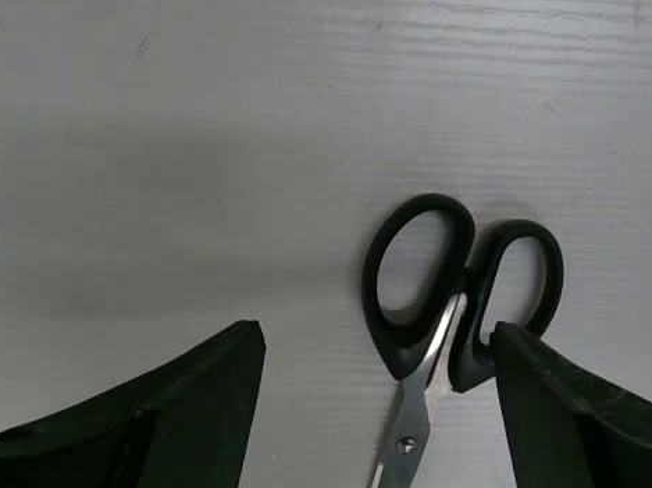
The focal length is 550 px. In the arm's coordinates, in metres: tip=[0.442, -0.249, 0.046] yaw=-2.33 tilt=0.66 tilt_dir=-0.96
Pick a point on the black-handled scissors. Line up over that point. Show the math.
Black-handled scissors: at (412, 419)
Where the gripper would land: (369, 308)
Offset right in the image ≈ 0.014 m
Offset up in the image ≈ -0.042 m
Image right, in the arm's axes = (cos(yaw), sin(yaw)) = (cos(-2.33), sin(-2.33)) = (-0.688, -0.725)
Image up, in the arm's axes = (-sin(yaw), cos(yaw)) = (0.725, -0.688)
Move = offset right × image right + offset up × image up = 0.014 × (-0.688, -0.725) + (-0.042) × (0.725, -0.688) = (-0.040, 0.019) m
Target = tip + move = (0.442, -0.249) + (-0.040, 0.019) = (0.402, -0.230) m
Distance to move = √((-0.040)² + 0.019²) = 0.044 m
Lined up before moving (within 0.02 m)? 0.044 ≥ 0.02, so no
